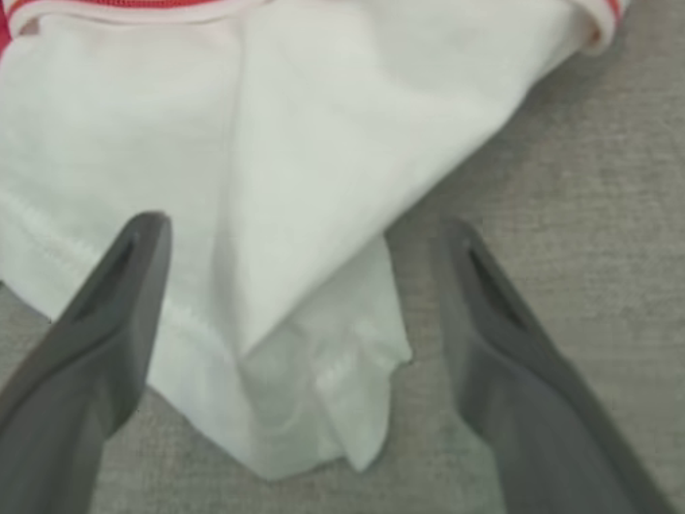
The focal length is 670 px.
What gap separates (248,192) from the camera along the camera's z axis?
0.349 feet

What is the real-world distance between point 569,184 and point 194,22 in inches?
3.32

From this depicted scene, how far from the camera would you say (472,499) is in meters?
0.12

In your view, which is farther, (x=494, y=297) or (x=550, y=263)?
(x=550, y=263)

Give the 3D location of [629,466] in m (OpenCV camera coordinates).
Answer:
(0.029, 0.021, 0.071)

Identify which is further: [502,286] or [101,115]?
[101,115]

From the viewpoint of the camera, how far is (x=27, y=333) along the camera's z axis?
144 millimetres

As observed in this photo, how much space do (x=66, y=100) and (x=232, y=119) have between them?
0.04 meters

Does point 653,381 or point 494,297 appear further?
point 653,381

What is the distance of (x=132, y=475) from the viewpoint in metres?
0.13

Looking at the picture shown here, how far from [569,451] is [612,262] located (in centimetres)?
6.5

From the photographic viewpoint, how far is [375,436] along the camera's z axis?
122 mm

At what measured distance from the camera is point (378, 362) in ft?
0.41

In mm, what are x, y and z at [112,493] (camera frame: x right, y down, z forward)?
(-45, 45, 129)

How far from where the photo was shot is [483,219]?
13.6 centimetres

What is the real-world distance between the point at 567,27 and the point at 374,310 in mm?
62

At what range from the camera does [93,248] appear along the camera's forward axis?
13.1 cm

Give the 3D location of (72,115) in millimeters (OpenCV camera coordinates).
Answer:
(-54, -29, 128)

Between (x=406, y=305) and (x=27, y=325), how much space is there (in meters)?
0.08

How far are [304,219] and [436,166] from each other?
0.02 metres

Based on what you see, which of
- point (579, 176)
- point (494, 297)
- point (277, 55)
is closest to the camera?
point (494, 297)

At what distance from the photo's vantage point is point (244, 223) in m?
0.10

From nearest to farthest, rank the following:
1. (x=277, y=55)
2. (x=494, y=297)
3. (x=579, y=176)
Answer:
(x=494, y=297)
(x=277, y=55)
(x=579, y=176)
